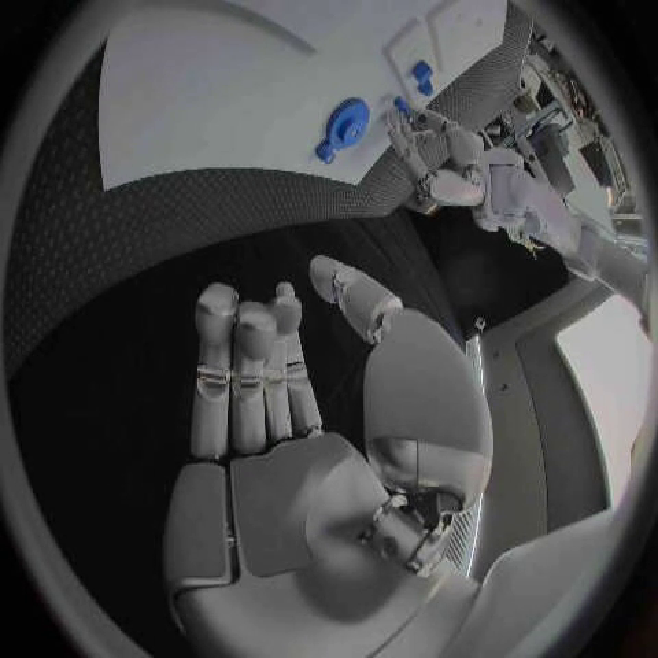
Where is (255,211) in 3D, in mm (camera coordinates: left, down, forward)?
(97, -133, 234)

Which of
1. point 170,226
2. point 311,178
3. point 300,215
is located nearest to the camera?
point 170,226

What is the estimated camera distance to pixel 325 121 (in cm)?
16.0

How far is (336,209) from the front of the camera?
1.305 ft

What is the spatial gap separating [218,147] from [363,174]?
29.6 cm

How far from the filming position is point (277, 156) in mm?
173

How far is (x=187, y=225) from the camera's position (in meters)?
0.163

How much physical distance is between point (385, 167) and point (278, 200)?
272 mm

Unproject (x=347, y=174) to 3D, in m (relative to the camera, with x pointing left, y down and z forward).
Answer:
(-0.043, -0.224, 0.291)

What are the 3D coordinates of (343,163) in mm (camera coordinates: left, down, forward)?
(-32, -215, 255)

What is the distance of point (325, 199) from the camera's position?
32.9 centimetres

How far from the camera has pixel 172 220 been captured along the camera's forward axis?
14.1cm

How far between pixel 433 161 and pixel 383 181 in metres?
0.251

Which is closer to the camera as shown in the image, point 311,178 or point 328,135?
point 328,135

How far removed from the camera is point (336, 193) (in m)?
0.338

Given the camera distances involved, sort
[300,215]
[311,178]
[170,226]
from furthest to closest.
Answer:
[300,215] → [311,178] → [170,226]

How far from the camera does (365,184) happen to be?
0.367 meters

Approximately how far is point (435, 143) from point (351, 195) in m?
0.275

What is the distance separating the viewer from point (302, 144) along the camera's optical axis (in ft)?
0.578

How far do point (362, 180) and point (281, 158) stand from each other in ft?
0.765

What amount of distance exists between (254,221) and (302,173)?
91 mm

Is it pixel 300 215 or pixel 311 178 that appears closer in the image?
pixel 311 178
